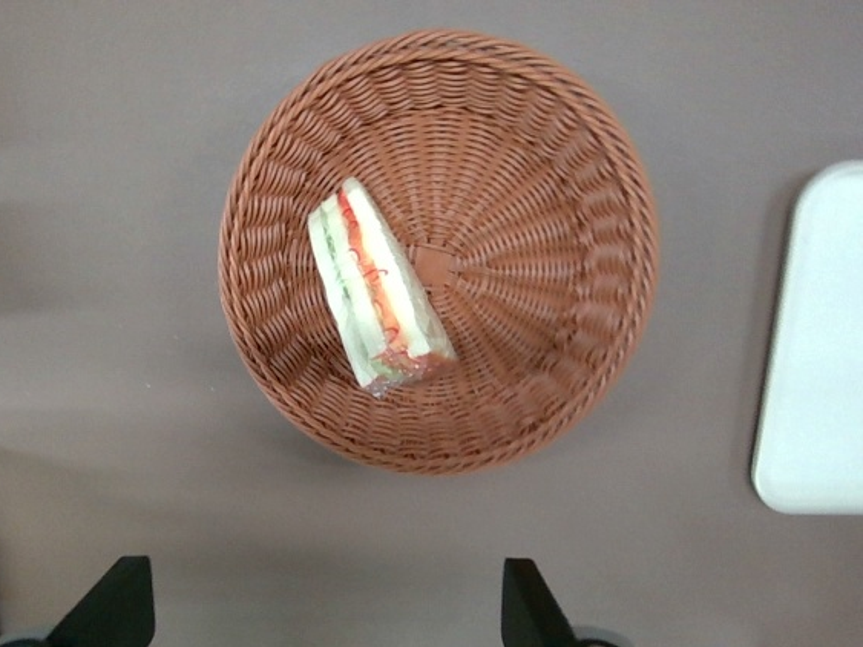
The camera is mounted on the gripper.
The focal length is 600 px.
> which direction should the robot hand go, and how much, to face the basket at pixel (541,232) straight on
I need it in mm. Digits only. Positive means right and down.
(+131, -110)
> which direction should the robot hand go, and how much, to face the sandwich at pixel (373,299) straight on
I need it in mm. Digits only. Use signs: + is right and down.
(+11, -65)
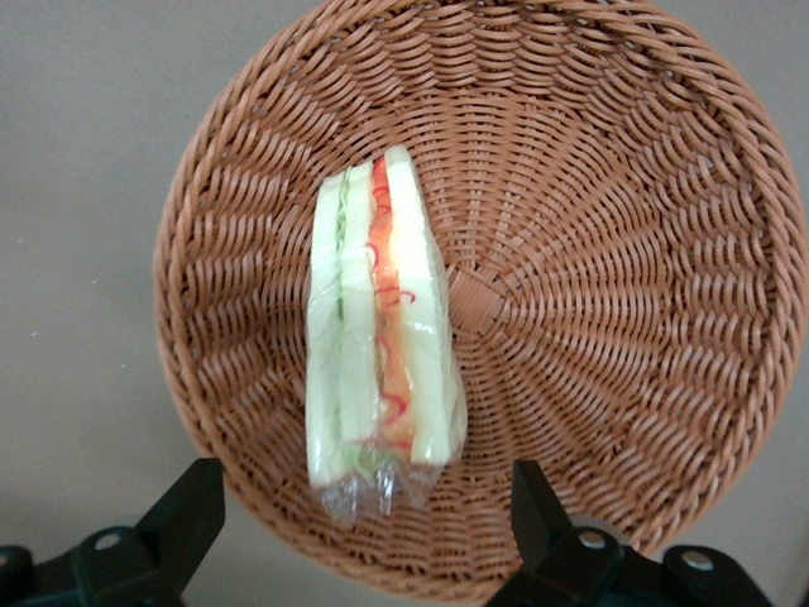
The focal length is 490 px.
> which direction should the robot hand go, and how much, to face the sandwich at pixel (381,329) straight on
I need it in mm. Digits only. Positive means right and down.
(+3, -44)
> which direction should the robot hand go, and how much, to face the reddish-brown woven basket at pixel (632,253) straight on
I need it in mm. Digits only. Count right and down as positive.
(+129, -66)
